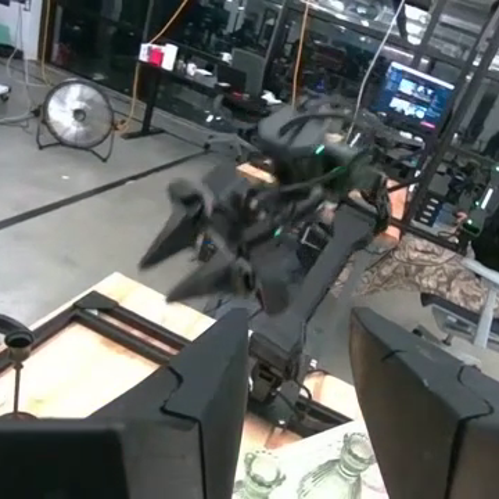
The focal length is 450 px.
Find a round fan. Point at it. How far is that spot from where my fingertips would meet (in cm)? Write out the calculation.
Where the fingertips would meet: at (302, 333), depth ≈ 11.0 cm
Round fan: at (78, 110), depth ≈ 383.2 cm
Ahead = object depth - fingertip depth = 383.2 - 11.0 = 372.2 cm
Right of the fingertips ≈ -157.6 cm
Down from the fingertips ≈ -126.1 cm
Total distance = sqrt(ahead^2 + right^2 + down^2) = sqrt(372.2^2 + (-157.6)^2 + (-126.1)^2) = 423.4 cm
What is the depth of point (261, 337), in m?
0.724
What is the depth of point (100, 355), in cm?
78.9
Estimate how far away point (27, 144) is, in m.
3.831
